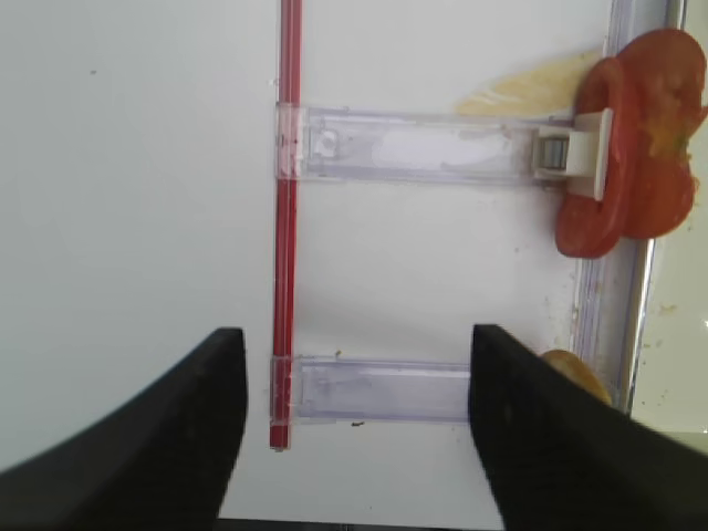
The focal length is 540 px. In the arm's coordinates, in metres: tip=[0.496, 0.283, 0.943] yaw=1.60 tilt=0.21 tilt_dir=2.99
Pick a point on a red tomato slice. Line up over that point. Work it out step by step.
Red tomato slice: pixel (589, 226)
Spot straight below the gripper: (342, 237)
Error right in the image ≈ 0.112 m
Error up in the image ≈ 0.011 m
Image right, in the arm's axes = (cos(yaw), sin(yaw)) = (cos(1.60), sin(1.60)) = (-0.029, 1.000)
Image up, in the arm's axes = (-sin(yaw), cos(yaw)) = (-1.000, -0.029)
Move = error right × image right + error up × image up = 0.112 × (-0.029, 1.000) + 0.011 × (-1.000, -0.029) = (-0.014, 0.112) m
Target = tip + move = (0.496, 0.283) + (-0.014, 0.112) = (0.482, 0.395) m
Length of the move = √((-0.014)² + 0.112²) = 0.113 m
Already lined up (within 0.02 m)? 0.113 ≥ 0.02, so no
